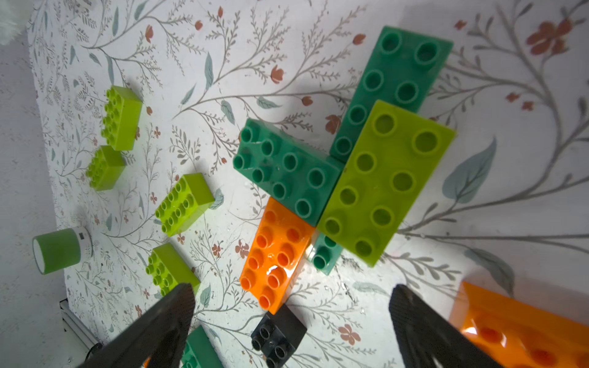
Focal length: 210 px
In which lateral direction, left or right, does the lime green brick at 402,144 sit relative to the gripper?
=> Right.
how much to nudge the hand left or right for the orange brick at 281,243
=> 0.8 cm to the left.
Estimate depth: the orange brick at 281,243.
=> Roughly 12.7 cm.
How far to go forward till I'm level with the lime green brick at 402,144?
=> Roughly 1.7 cm.
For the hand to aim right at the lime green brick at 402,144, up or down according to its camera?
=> Up.
